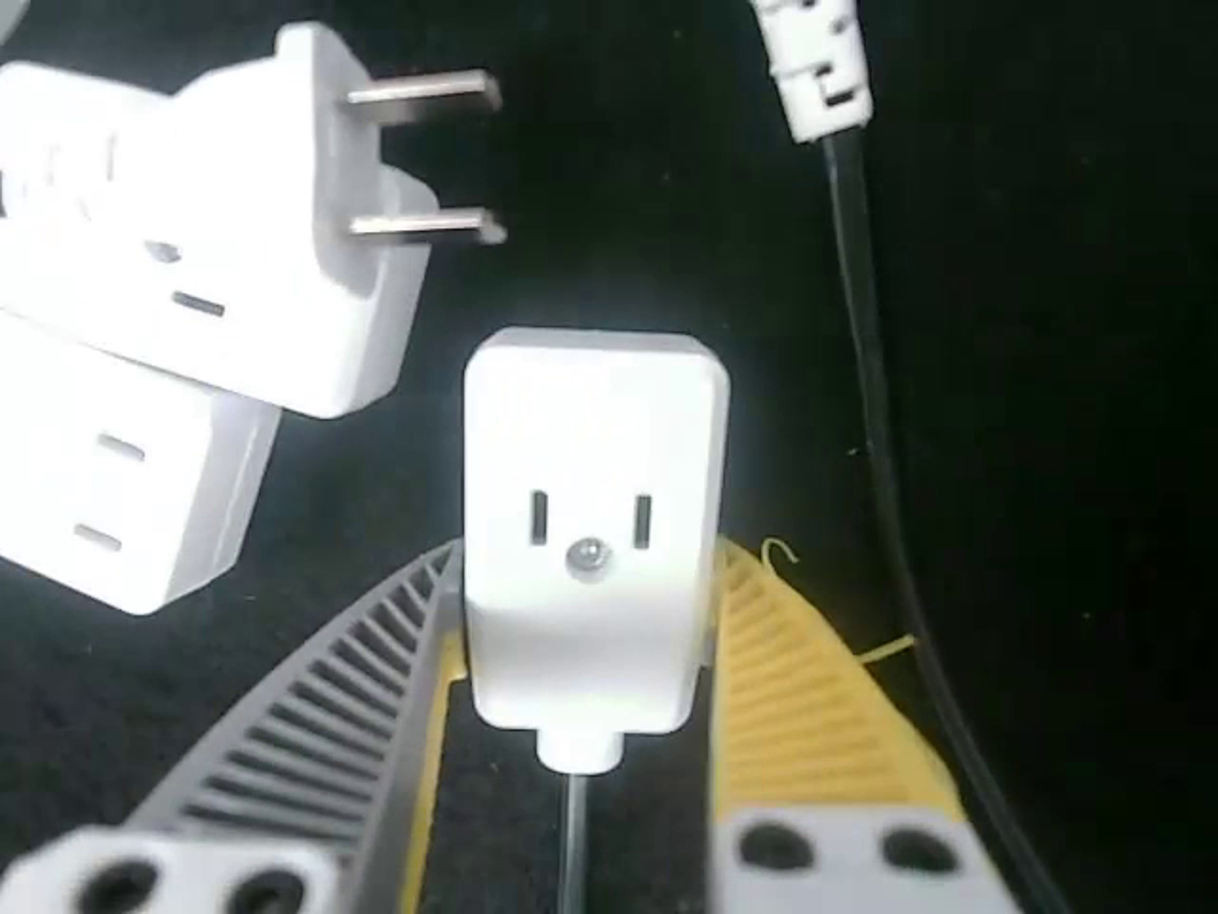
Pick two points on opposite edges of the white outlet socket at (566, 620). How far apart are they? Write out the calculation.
Real span ≈ 3.3 cm
Edges: (465, 616), (713, 627)
Apparent span = sqrt((713 - 465)^2 + (627 - 616)^2) = 248 px
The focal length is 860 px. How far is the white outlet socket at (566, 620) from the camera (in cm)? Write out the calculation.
Distance from the camera = focal length * real span / apparent span = 860 * 3.3 / 248 = 11.4 cm
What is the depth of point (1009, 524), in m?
0.121
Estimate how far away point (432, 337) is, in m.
0.127
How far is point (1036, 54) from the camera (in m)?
0.109
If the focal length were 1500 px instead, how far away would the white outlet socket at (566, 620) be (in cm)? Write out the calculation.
Distance from the camera = focal length * real span / apparent span = 1500 * 3.3 / 248 = 20.0 cm
